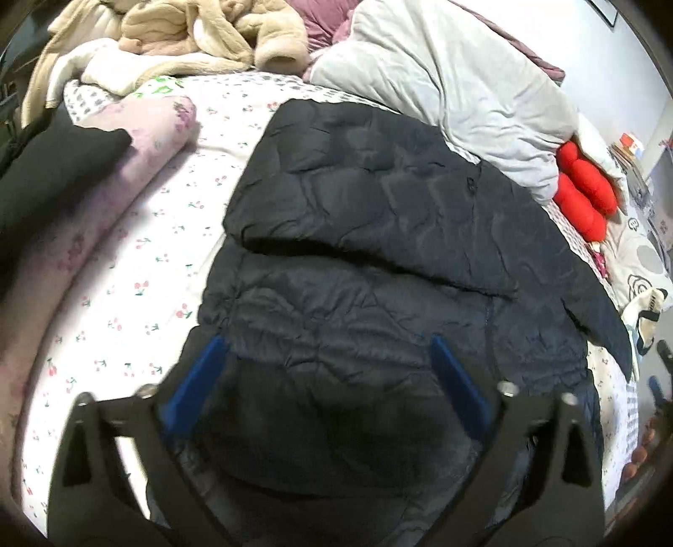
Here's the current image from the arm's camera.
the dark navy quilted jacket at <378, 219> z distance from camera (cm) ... 23
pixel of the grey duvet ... <442, 84>
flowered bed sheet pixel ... <147, 252>
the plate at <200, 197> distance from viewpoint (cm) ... not in view
